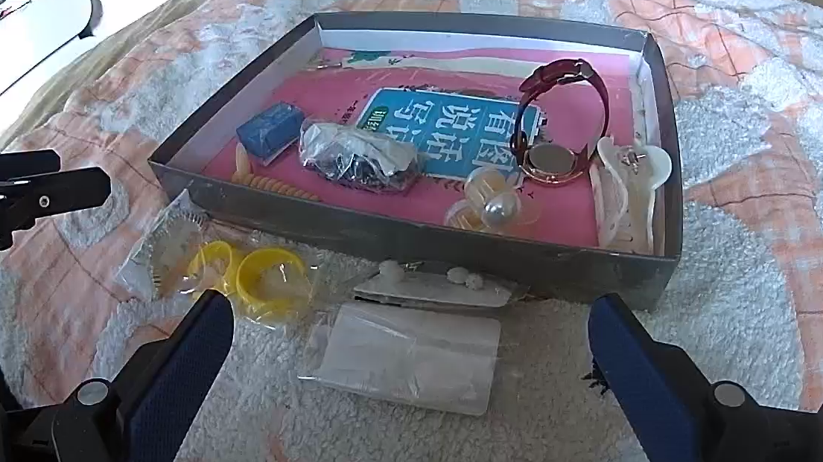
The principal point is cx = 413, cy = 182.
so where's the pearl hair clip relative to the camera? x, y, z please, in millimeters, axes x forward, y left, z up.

(196, -8, -48)

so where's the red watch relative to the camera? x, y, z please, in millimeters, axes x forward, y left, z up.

(294, -96, 33)

